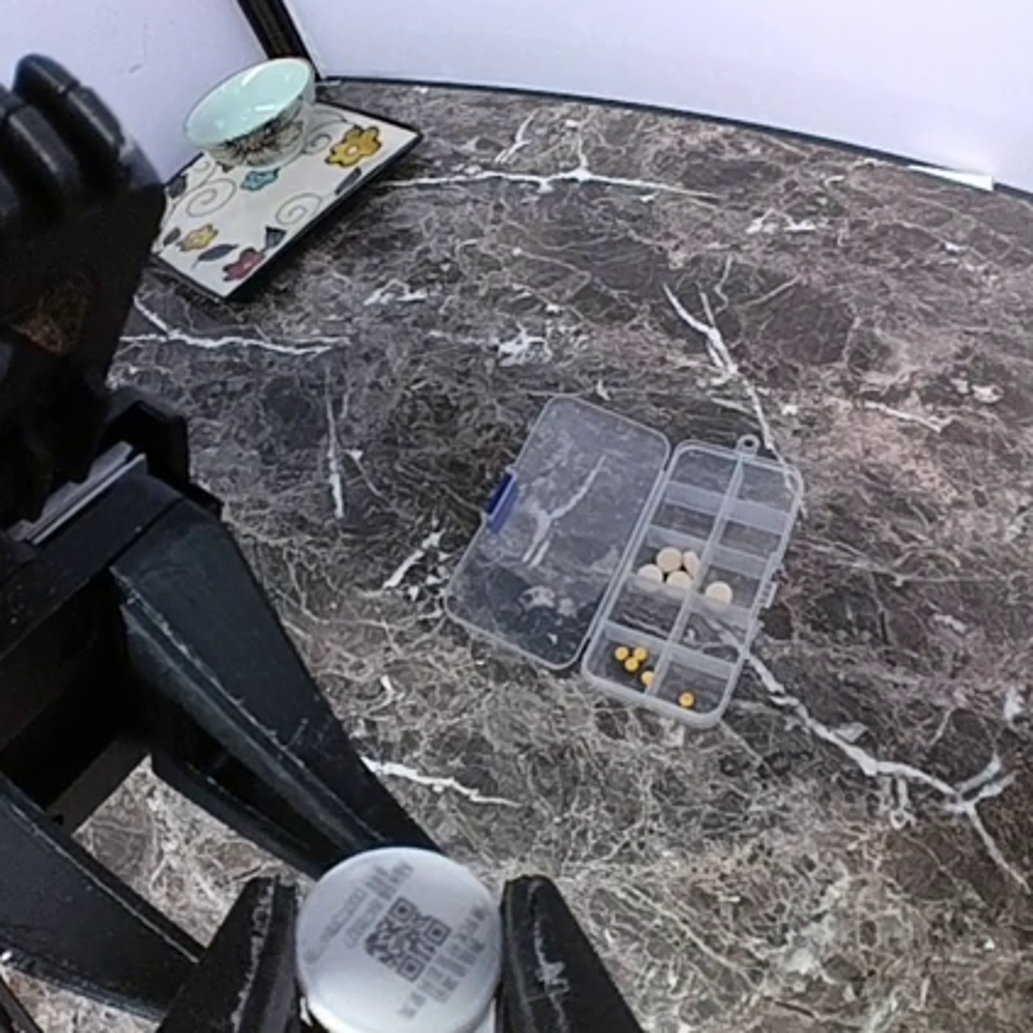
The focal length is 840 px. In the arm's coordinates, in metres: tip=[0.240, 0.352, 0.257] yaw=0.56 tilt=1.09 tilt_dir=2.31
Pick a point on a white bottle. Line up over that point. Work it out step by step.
White bottle: pixel (396, 938)
Where the gripper would land: (397, 915)
Offset right in the picture ≈ 0.001 m
Offset up in the picture ≈ -0.003 m
Picture right, in the arm's axes = (cos(yaw), sin(yaw)) = (cos(0.56), sin(0.56)) = (0.847, 0.531)
Picture up, in the arm's axes = (-sin(yaw), cos(yaw)) = (-0.531, 0.847)
Move = offset right × picture right + offset up × picture up = 0.001 × (0.847, 0.531) + (-0.003) × (-0.531, 0.847) = (0.002, -0.002) m
Goal = tip + move = (0.240, 0.352) + (0.002, -0.002) = (0.242, 0.350) m
Length of the move = √(0.002² + (-0.002)²) = 0.003 m
Lined up before the move (within 0.02 m)? 0.003 < 0.02, so yes
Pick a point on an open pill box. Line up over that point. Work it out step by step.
Open pill box: pixel (562, 526)
Where the gripper would land: (397, 915)
Offset right in the picture ≈ 0.000 m
Offset up in the picture ≈ 0.204 m
Picture right, in the arm's axes = (cos(yaw), sin(yaw)) = (cos(0.56), sin(0.56)) = (0.847, 0.531)
Picture up, in the arm's axes = (-sin(yaw), cos(yaw)) = (-0.531, 0.847)
Move = offset right × picture right + offset up × picture up = 0.000 × (0.847, 0.531) + 0.204 × (-0.531, 0.847) = (-0.108, 0.173) m
Goal = tip + move = (0.240, 0.352) + (-0.108, 0.173) = (0.132, 0.525) m
Length of the move = √((-0.108)² + 0.173²) = 0.204 m
Lined up before the move (within 0.02 m)? 0.204 ≥ 0.02, so no
